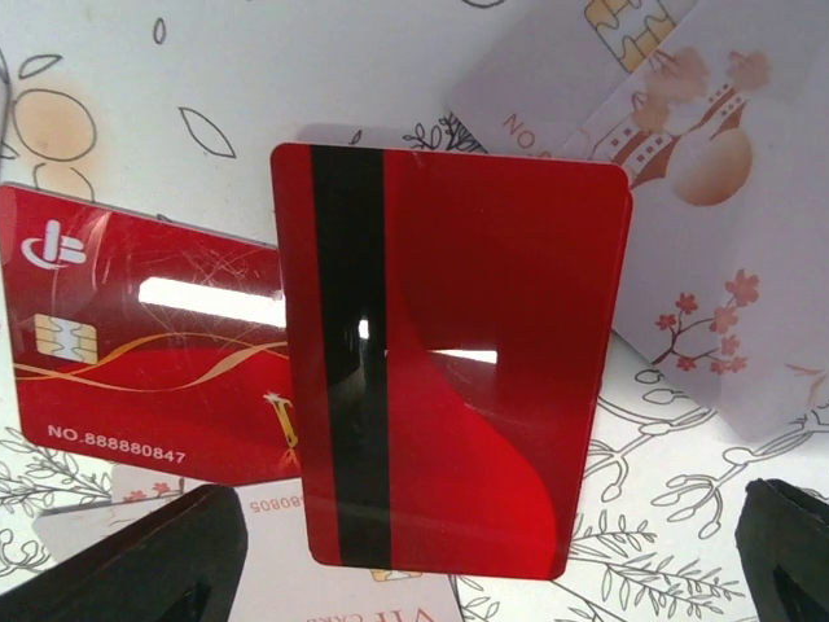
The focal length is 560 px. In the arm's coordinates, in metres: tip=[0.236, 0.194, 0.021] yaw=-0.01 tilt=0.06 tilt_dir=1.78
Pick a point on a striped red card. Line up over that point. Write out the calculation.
Striped red card: pixel (452, 376)
Where the gripper would land: (498, 466)
Gap right in the image ≈ -0.008 m
Gap up in the image ≈ 0.020 m
Image right, in the arm's axes = (cos(yaw), sin(yaw)) = (cos(-0.01), sin(-0.01)) = (1.000, -0.010)
Image up, in the arm's axes = (-sin(yaw), cos(yaw)) = (0.010, 1.000)
Move = gap right × image right + gap up × image up = -0.008 × (1.000, -0.010) + 0.020 × (0.010, 1.000) = (-0.008, 0.020) m
New position = tip + move = (0.236, 0.194) + (-0.008, 0.020) = (0.228, 0.214) m
Length of the move = √((-0.008)² + 0.020²) = 0.022 m
Lined up before the move (within 0.02 m)? 0.022 ≥ 0.02, so no
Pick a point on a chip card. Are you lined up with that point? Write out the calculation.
Chip card: pixel (130, 364)
Where the gripper would land: (498, 466)
Gap right in the image ≈ -0.068 m
Gap up in the image ≈ 0.021 m
Image right, in the arm's axes = (cos(yaw), sin(yaw)) = (cos(-0.01), sin(-0.01)) = (1.000, -0.010)
Image up, in the arm's axes = (-sin(yaw), cos(yaw)) = (0.010, 1.000)
Move = gap right × image right + gap up × image up = -0.068 × (1.000, -0.010) + 0.021 × (0.010, 1.000) = (-0.068, 0.022) m
New position = tip + move = (0.236, 0.194) + (-0.068, 0.022) = (0.168, 0.216) m
Length of the move = √((-0.068)² + 0.022²) = 0.071 m
Lined up (within 0.02 m)? 0.071 ≥ 0.02, so no
